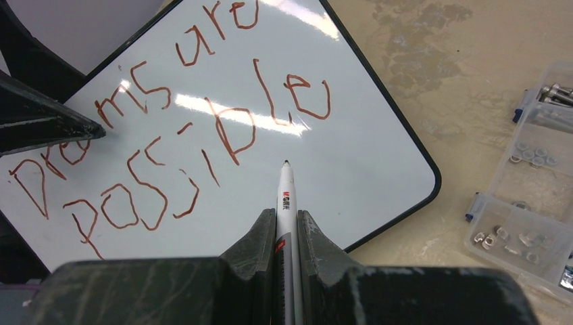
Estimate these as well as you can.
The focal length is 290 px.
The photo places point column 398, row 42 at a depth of 39 centimetres.
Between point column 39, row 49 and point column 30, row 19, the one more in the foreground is point column 39, row 49.
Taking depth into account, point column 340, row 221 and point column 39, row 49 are 33 centimetres apart.
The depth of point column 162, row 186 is 30 centimetres.
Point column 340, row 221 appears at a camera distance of 29 centimetres.
